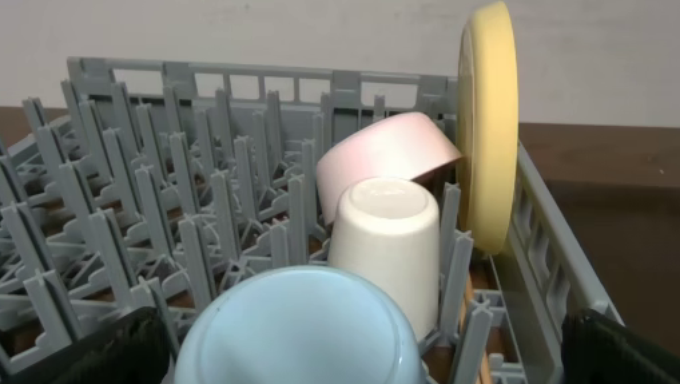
Of the cup at (386, 249) and the blue bowl at (295, 348), the camera is closer to the blue bowl.
When pixel (409, 99) and pixel (330, 345) are compared by camera distance, the farther is pixel (409, 99).
Of the two, pixel (675, 248) and pixel (551, 145), the one nearest the camera is pixel (675, 248).
The camera is separated from pixel (505, 348) by 282 mm.
As the crow flies, the cup at (386, 249) to pixel (551, 145) is 412 mm.
The photo places pixel (420, 110) at a depth of 484 mm.
The camera is separated from pixel (448, 34) by 552 mm.
